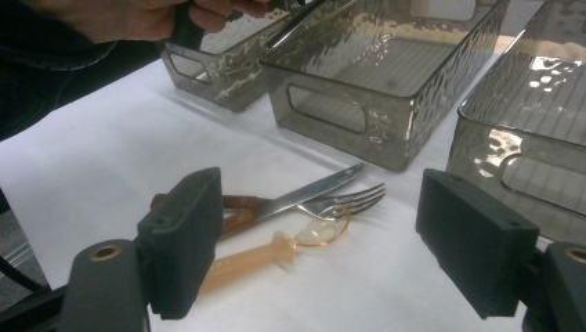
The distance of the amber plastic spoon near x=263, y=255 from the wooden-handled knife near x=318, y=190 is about 7.1 centimetres.
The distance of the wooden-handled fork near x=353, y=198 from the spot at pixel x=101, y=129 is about 34.3 centimetres.
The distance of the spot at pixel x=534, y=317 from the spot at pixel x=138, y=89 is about 51.2 centimetres.
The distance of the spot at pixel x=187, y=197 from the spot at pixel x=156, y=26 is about 20.8 centimetres.
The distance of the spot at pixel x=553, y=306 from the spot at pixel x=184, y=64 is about 40.4 centimetres.
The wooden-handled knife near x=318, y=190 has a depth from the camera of 25.1 centimetres.
